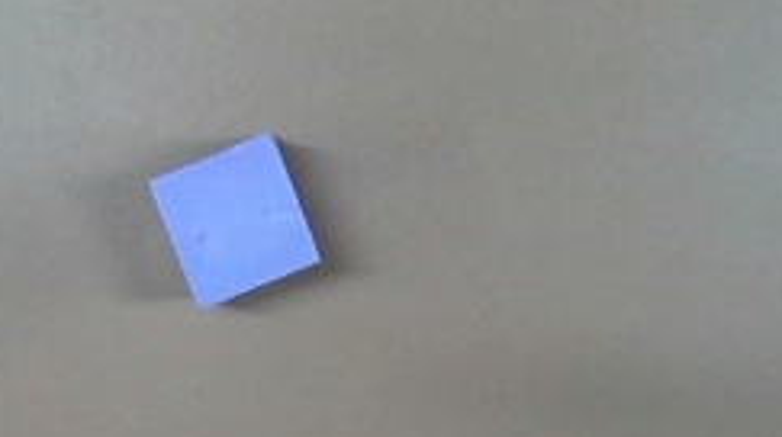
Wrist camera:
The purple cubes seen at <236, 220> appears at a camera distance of 21.9 in.
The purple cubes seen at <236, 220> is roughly 2.4 in across.
